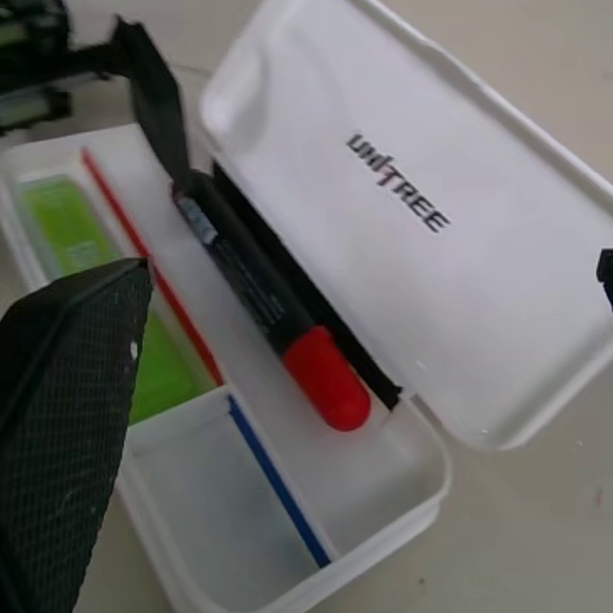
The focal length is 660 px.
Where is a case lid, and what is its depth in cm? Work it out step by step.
Pixel: (444, 225)
Opposite edges: (336, 306), (501, 101)
Apparent span = √((501 - 336)² + (306 - 101)²) = 263 px
True span ≈ 8.3 cm
Distance = focal length · true span / apparent span = 660 · 8.3 / 263 = 20.8 cm
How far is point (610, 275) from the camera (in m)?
0.100
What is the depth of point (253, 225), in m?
0.234
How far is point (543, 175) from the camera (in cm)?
17.9
